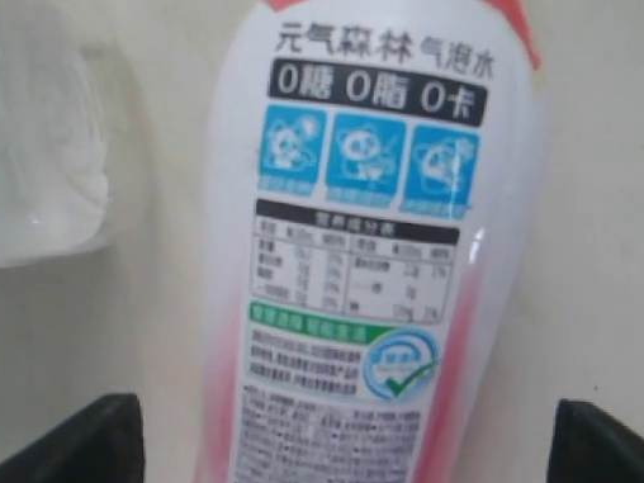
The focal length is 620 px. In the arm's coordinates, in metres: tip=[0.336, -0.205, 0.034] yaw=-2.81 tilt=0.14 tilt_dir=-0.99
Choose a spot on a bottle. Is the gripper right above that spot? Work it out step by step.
Bottle: pixel (363, 317)
Where the gripper would land: (356, 442)
Offset right in the picture ≈ 0.001 m
Offset up in the picture ≈ 0.028 m
Picture right, in the arm's axes = (cos(yaw), sin(yaw)) = (cos(-2.81), sin(-2.81)) = (-0.946, -0.326)
Picture up, in the arm's axes = (-sin(yaw), cos(yaw)) = (0.326, -0.946)
Move = offset right · picture right + offset up · picture up = 0.001 · (-0.946, -0.326) + 0.028 · (0.326, -0.946) = (0.008, -0.027) m
Target = tip + move = (0.336, -0.205) + (0.008, -0.027) = (0.344, -0.232) m
Distance to move = √(0.008² + (-0.027)²) = 0.028 m
Lined up (within 0.02 m)? 0.028 ≥ 0.02, so no
